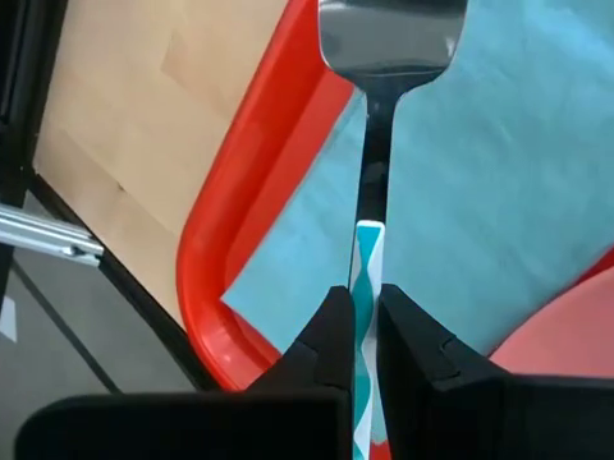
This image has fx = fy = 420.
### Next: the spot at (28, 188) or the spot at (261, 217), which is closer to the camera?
The spot at (261, 217), it seems.

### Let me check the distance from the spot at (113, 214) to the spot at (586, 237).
approx 28.9 cm

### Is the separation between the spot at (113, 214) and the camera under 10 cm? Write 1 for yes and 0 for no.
0

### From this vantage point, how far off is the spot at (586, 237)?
That's 14.3 cm.

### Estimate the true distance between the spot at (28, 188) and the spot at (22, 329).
Roughly 235.0 cm.

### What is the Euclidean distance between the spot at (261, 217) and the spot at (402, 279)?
Close to 8.6 cm.

